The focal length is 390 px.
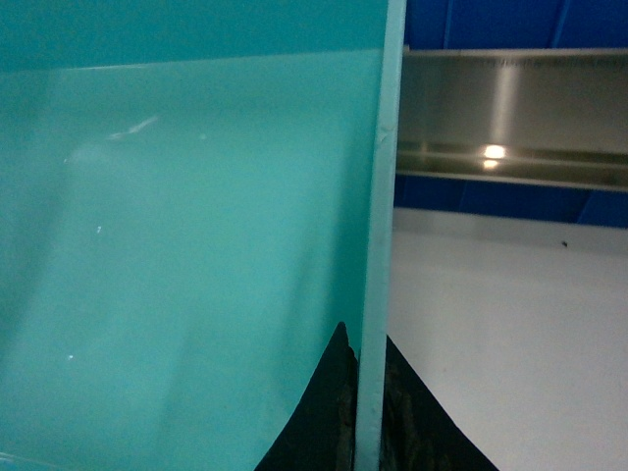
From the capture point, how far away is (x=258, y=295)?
0.187 metres

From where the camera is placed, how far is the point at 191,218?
20.3 cm

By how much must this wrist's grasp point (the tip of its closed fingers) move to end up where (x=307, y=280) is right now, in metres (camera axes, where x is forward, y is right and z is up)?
(0.083, -0.015, 0.006)

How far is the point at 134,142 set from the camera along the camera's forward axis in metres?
0.219

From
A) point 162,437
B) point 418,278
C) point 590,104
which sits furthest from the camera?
point 418,278

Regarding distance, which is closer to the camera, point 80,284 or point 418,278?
point 80,284

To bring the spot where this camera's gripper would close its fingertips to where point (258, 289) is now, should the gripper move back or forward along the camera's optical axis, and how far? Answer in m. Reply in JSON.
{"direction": "forward", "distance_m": 0.086}

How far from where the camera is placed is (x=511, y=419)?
0.285 meters

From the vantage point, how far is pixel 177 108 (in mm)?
217

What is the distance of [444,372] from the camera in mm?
306

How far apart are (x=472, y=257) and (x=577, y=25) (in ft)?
0.649

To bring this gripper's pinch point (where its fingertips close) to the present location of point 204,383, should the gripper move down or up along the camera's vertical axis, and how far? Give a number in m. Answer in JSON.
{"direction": "down", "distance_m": 0.042}

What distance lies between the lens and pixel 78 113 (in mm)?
231

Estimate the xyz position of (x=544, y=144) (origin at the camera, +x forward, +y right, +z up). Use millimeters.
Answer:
(297, 168, 75)

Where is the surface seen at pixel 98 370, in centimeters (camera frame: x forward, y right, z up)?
(19.5, -11.0, -6.3)

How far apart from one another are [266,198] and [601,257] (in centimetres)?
32.6

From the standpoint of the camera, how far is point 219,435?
17.4 cm

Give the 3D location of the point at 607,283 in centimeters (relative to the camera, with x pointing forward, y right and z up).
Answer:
(34.0, 24.8, -3.4)

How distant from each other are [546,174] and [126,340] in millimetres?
317

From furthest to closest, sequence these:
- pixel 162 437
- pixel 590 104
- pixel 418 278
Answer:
pixel 418 278 → pixel 590 104 → pixel 162 437

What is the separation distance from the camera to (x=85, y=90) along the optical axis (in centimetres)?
23.3

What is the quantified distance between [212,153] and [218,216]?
0.115 ft

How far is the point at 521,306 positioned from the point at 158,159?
302 mm

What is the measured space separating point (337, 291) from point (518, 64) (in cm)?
19.8

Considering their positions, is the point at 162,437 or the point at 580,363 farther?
the point at 580,363

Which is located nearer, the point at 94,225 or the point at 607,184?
the point at 94,225

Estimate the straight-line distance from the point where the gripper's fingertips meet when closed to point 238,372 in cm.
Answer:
9.8
